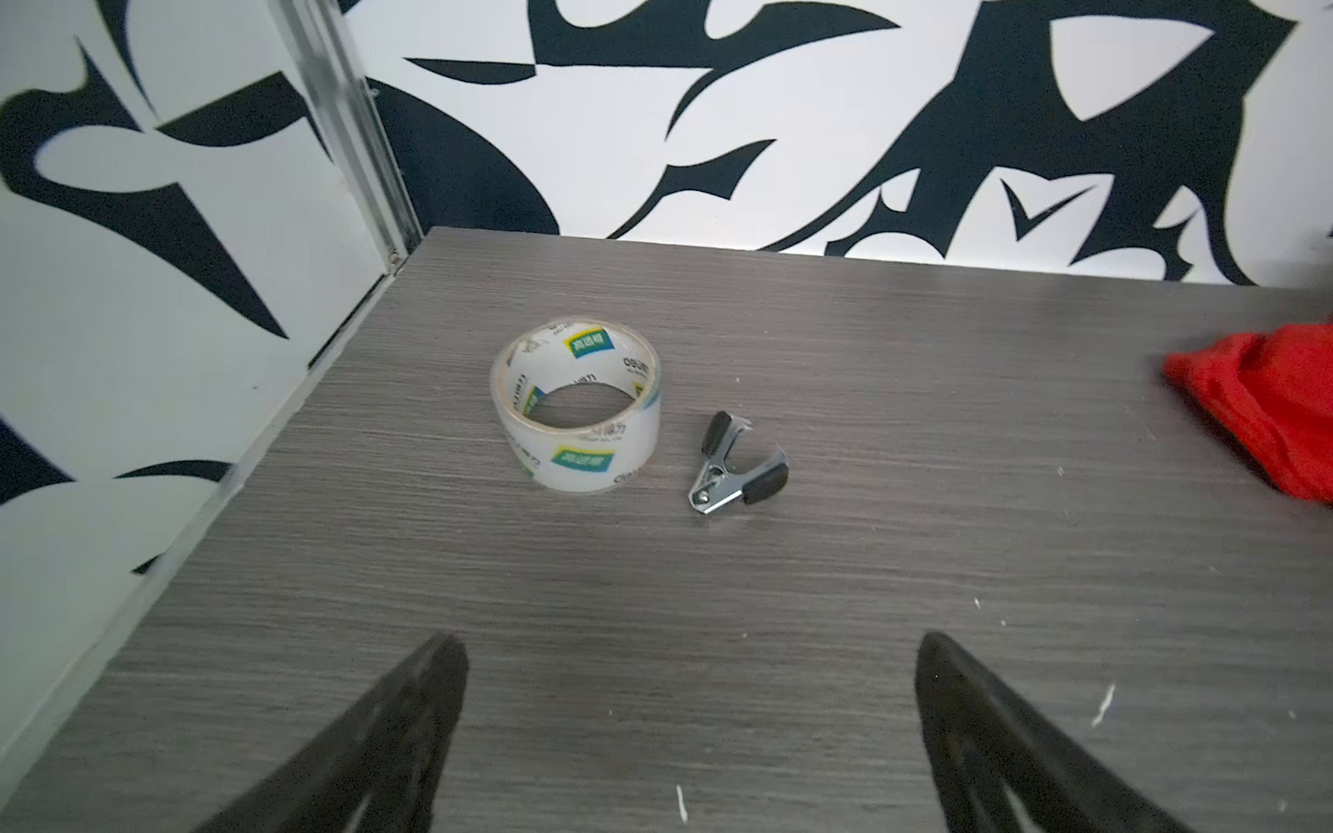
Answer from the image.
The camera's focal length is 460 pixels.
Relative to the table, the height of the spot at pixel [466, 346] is 0.0 in.
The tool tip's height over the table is 4.8 in.
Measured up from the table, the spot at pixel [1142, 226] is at 1.1 in.
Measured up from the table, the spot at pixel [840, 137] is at 3.2 in.
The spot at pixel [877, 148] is 3.0 in above the table.
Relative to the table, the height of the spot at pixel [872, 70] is 5.0 in.
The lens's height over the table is 8.9 in.
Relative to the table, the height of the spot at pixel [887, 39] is 5.8 in.
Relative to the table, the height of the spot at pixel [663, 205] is 0.7 in.
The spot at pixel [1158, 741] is 0.0 in above the table.
